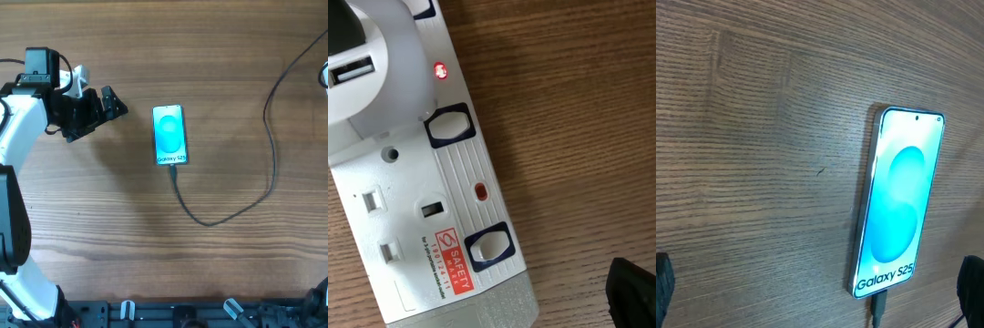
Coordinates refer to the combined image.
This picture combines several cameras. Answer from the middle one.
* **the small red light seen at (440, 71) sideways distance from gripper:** Left: 1.0 centimetres
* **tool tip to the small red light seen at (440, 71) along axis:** 5.2 centimetres
